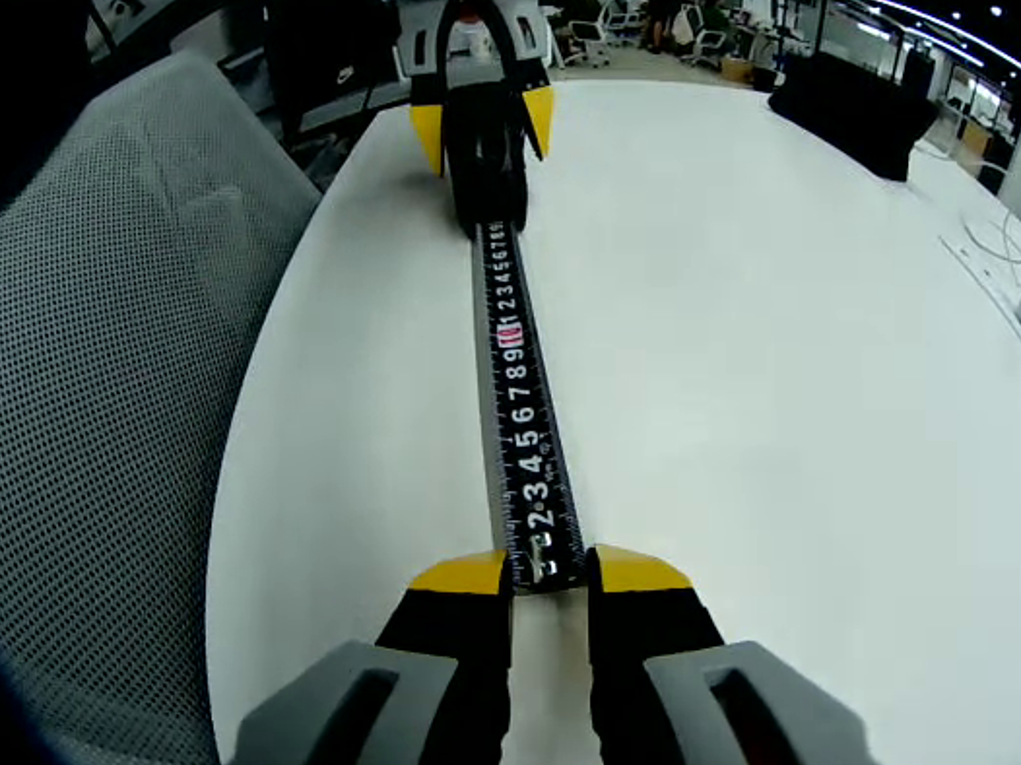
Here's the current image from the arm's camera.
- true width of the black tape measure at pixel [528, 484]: 2.5 cm
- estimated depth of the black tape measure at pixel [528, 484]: 13.4 cm
